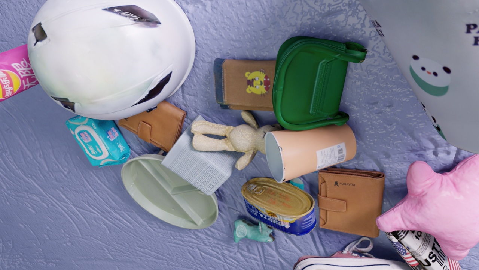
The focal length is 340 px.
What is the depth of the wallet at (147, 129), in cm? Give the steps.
Edge pixels: (119, 120), (171, 148)
Physical size ≈ 11.8 cm
Size in the image = √((171 - 119)² + (148 - 120)²) = 59 px
Depth = focal length × physical size / size in the image = 340 × 11.8 / 59 = 68.0 cm
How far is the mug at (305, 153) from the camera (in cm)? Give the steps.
Edge pixels: (266, 159), (355, 139)
Physical size ≈ 13.8 cm
Size in the image = √((355 - 266)² + (159 - 139)²) = 91 px
Depth = focal length × physical size / size in the image = 340 × 13.8 / 91 = 51.6 cm
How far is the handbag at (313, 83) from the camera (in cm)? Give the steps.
Edge pixels: (276, 58), (364, 58)
Physical size ≈ 12.5 cm
Size in the image = 364 - 276 = 88 px
Depth = focal length × physical size / size in the image = 340 × 12.5 / 88 = 48.3 cm
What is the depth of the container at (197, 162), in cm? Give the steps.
Edge pixels: (176, 141), (229, 178)
Physical size ≈ 11.8 cm
Size in the image = √((229 - 176)² + (178 - 141)²) = 65 px
Depth = focal length × physical size / size in the image = 340 × 11.8 / 65 = 61.7 cm
